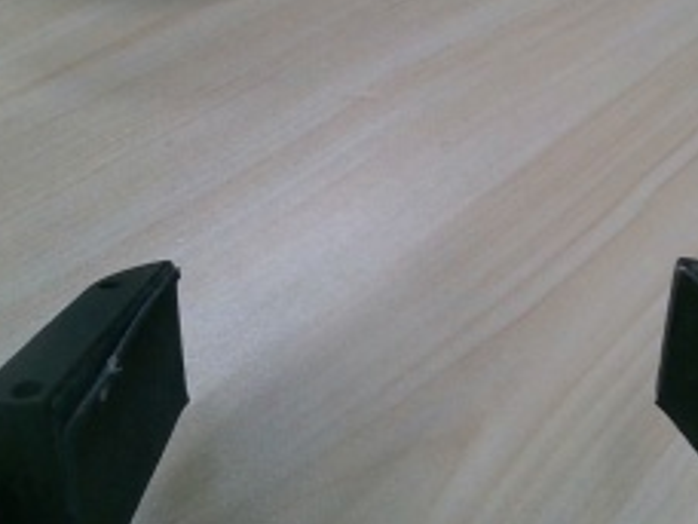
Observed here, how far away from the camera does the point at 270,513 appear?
121mm

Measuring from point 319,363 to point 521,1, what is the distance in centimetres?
12.4

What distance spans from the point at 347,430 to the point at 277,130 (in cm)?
7.1

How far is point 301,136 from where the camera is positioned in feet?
0.518

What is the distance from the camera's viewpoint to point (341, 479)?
0.126 m

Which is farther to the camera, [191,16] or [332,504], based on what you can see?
[191,16]

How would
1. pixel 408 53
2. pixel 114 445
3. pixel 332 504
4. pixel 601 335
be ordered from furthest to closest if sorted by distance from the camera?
pixel 408 53 → pixel 601 335 → pixel 332 504 → pixel 114 445

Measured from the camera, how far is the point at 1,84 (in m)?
0.150

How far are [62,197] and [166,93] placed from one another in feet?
0.115

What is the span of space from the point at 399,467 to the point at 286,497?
22 millimetres

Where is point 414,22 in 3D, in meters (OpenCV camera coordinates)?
(0.018, -0.065, 0.180)

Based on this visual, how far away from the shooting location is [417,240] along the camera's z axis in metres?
0.151

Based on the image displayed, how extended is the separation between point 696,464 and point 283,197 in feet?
0.344

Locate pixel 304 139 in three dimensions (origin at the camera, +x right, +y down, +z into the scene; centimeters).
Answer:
(-1.0, -2.9, 15.7)

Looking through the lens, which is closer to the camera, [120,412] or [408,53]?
[120,412]

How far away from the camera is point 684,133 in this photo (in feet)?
0.587

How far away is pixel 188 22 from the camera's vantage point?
167mm

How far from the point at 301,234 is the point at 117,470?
0.257 feet

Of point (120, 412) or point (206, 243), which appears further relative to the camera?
point (206, 243)

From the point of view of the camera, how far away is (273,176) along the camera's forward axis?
0.499ft

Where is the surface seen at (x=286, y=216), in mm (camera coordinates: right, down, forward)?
(-14, -10, 148)

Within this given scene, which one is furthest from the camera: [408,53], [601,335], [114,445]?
[408,53]

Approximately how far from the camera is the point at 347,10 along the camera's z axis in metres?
0.178
